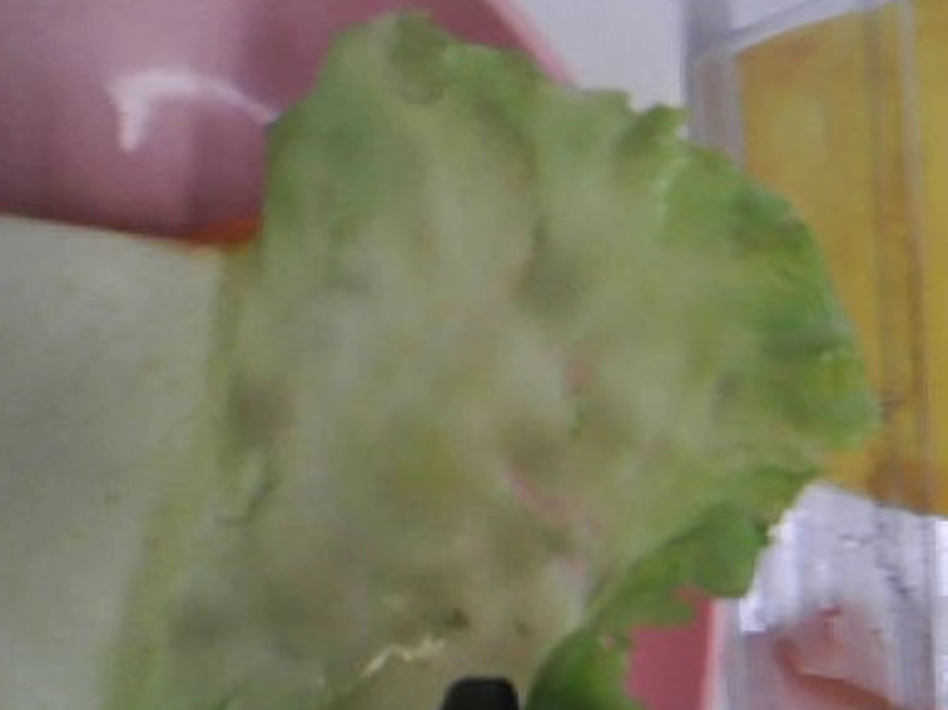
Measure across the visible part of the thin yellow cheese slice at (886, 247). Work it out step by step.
True size ≈ 8.2 cm
Opposite edges: (873, 14), (901, 505)
Apparent size = √((901 - 873)² + (505 - 14)²) = 492 px
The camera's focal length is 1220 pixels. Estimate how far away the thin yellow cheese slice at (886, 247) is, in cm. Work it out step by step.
Depth = focal length × true size / apparent size = 1220 × 8.2 / 492 = 20.3 cm
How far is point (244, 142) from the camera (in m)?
0.17
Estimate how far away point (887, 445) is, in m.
0.21
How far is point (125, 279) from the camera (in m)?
0.14
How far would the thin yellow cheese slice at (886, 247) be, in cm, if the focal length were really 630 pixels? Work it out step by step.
Depth = focal length × true size / apparent size = 630 × 8.2 / 492 = 10.5 cm
